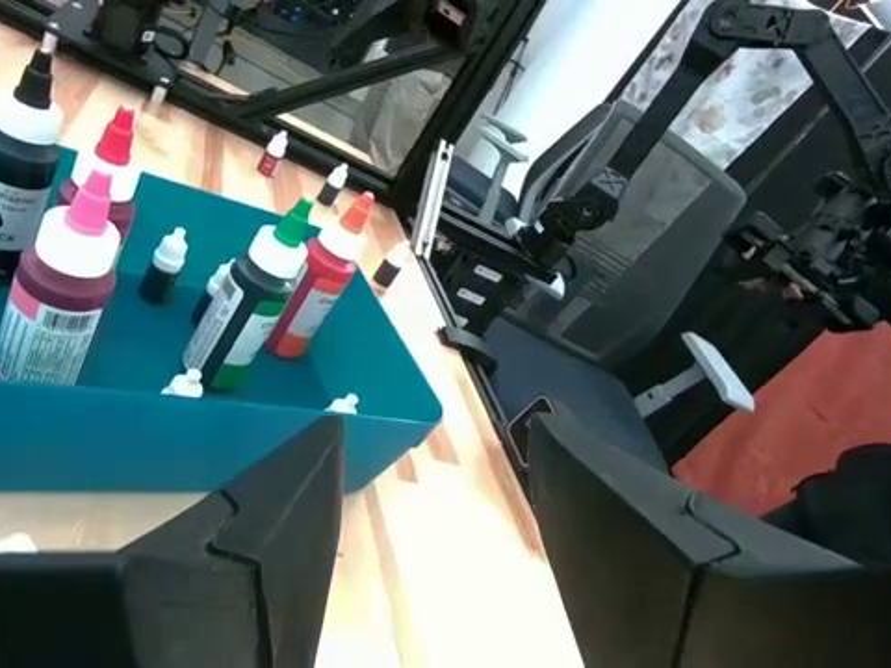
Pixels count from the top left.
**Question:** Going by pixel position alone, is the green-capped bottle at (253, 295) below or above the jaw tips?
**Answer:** The green-capped bottle at (253, 295) appears above the jaw tips in the image.

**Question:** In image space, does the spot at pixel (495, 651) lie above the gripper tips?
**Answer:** No.

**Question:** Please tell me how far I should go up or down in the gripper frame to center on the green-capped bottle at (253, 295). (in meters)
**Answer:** Move 0.03 meters down.

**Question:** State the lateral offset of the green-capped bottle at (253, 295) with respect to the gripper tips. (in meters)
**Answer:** 0.08 meters to the left, approximately.

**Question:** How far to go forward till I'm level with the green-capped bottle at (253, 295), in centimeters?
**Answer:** 21 centimeters.

